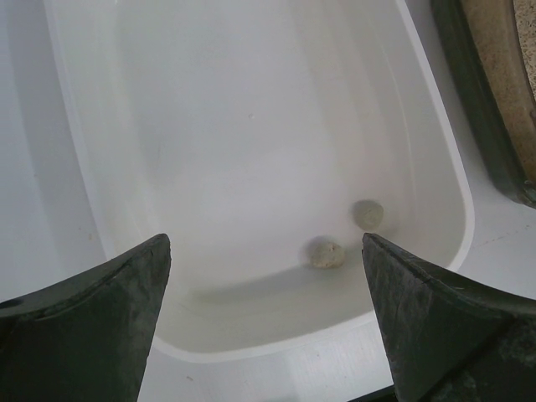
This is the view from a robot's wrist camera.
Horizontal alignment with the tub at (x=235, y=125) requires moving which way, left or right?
left
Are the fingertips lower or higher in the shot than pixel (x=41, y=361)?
higher
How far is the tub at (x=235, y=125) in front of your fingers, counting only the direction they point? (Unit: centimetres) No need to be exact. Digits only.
23
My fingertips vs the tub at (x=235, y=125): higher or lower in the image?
lower
